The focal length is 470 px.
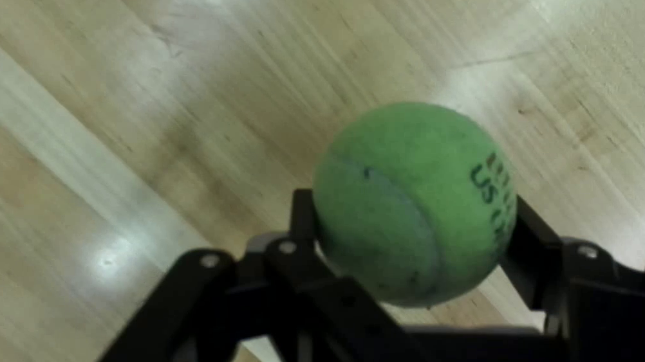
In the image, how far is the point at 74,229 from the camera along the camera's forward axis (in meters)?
0.227

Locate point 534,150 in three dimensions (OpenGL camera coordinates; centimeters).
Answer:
(10.2, 1.5, -22.6)

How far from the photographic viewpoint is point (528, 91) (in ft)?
0.722

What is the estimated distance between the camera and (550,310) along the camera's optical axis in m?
0.126

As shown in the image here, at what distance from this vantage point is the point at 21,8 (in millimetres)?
203

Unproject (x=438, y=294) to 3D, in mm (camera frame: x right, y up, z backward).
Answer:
(32, -32, -132)

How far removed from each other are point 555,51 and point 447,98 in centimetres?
5.4

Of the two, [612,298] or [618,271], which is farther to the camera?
[618,271]

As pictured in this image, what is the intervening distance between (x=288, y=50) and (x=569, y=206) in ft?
0.511

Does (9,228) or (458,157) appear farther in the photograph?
(9,228)

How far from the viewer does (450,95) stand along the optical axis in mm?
219

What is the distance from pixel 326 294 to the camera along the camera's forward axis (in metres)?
0.095

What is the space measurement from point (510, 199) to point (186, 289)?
0.297 feet

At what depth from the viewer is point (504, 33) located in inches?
8.43

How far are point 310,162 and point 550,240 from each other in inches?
4.66

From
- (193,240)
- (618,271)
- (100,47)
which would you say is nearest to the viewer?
(618,271)

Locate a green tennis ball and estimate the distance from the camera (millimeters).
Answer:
(412, 200), 122 millimeters

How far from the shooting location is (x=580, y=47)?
217 millimetres
